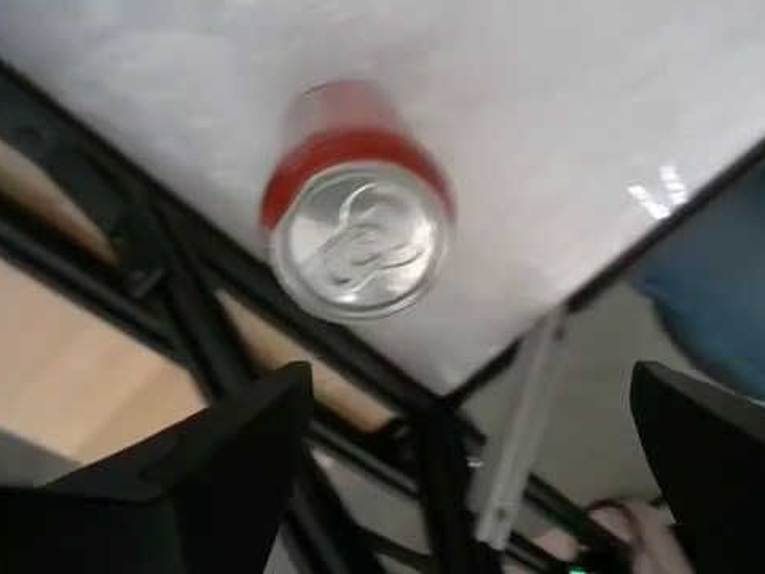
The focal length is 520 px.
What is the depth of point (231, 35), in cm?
23.0
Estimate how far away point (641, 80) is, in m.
0.271
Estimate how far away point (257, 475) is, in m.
0.080
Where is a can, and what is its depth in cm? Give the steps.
Position in the image: (357, 208)
Endpoints: (261, 223), (444, 177)
Size in the image = √((444 - 261)² + (223 - 177)²) = 189 px
Actual size ≈ 5.6 cm
Distance = focal length × actual size / size in the image = 520 × 5.6 / 189 = 15.4 cm
